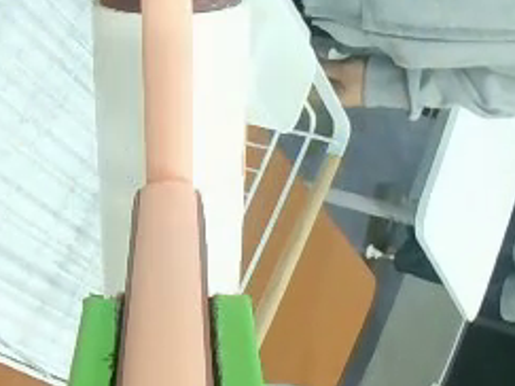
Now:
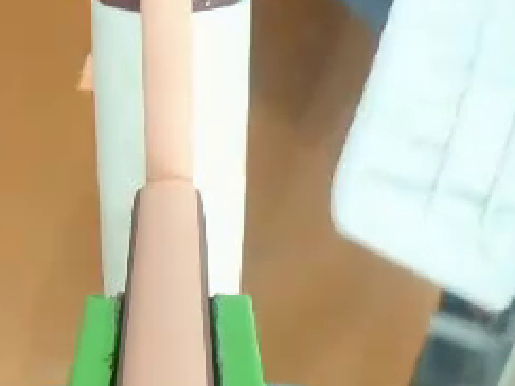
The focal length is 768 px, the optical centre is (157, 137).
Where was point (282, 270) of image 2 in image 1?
hidden
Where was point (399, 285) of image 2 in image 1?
out of view
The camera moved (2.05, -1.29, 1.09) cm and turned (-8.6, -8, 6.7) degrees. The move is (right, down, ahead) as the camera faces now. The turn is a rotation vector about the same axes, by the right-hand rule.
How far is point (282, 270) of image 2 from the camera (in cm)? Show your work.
In image 1: hidden, so can't triangulate
Depth ≈ 78.2 cm
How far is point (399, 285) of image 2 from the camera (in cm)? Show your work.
In image 1: out of view, so can't triangulate
Depth ≈ 99.0 cm
